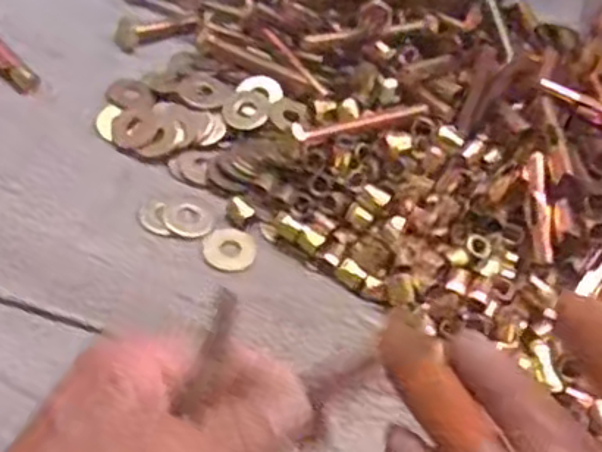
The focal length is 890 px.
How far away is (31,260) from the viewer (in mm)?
326

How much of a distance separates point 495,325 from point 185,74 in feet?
0.569

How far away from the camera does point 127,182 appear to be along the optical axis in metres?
0.360

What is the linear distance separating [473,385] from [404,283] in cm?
9.4

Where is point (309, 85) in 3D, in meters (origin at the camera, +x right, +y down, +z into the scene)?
(0.003, -0.061, 0.388)

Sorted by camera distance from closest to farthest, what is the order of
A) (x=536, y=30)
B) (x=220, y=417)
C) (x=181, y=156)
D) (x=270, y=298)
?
(x=220, y=417) → (x=270, y=298) → (x=181, y=156) → (x=536, y=30)

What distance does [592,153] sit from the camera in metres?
0.361

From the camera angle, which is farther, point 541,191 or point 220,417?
point 541,191

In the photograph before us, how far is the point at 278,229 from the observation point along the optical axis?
35.4 cm

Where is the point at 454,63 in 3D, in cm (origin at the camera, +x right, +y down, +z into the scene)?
(6.7, -7.1, 39.8)

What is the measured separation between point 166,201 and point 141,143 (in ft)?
0.100

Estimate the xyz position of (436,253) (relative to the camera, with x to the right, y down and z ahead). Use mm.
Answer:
(52, 11, 346)

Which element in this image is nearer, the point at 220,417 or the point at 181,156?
the point at 220,417

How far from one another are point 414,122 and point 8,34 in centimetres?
18.3

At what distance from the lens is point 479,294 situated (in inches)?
13.42

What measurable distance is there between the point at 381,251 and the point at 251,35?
0.428 feet

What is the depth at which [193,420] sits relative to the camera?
237 mm

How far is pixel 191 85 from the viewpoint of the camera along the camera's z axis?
391mm

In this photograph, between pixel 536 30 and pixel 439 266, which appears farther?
pixel 536 30

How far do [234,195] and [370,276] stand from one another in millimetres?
67

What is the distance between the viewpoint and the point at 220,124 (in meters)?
0.379

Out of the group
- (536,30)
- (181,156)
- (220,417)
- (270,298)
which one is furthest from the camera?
(536,30)

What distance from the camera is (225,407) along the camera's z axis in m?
0.244
